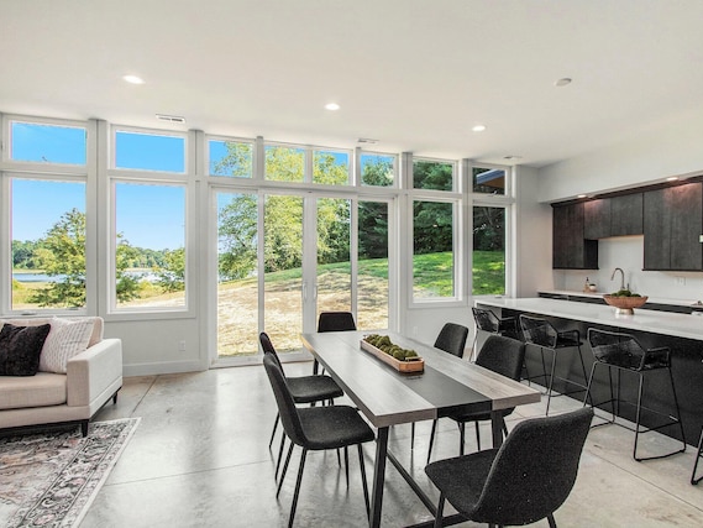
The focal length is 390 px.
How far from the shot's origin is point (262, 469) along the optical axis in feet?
8.55

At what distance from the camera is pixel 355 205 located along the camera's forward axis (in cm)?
559

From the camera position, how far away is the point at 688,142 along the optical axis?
165 inches

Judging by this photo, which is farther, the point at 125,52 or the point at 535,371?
the point at 535,371

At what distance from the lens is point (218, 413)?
356cm

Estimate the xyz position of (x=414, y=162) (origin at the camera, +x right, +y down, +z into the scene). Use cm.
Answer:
(95, -152, 590)

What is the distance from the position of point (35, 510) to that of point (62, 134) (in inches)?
161

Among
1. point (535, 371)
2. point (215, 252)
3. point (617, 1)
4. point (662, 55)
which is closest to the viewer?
point (617, 1)

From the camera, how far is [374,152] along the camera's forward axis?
5.72m

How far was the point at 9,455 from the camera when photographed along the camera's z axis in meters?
2.81

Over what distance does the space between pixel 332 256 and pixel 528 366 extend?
9.21 ft

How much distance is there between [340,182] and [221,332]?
2.57 metres

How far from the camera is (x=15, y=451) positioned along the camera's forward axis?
287cm

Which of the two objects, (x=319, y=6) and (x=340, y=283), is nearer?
(x=319, y=6)

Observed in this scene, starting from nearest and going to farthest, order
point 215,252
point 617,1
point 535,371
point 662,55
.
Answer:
1. point 617,1
2. point 662,55
3. point 535,371
4. point 215,252

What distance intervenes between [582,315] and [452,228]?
112 inches

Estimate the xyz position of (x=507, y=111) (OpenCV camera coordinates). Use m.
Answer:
(1.64, -1.60, 4.10)

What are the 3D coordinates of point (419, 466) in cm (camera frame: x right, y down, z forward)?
(45, 135, 261)

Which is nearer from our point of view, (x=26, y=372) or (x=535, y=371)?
(x=26, y=372)

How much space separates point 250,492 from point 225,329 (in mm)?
3045

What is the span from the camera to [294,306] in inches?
211

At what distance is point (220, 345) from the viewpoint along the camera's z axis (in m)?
5.16

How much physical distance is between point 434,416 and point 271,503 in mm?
1206
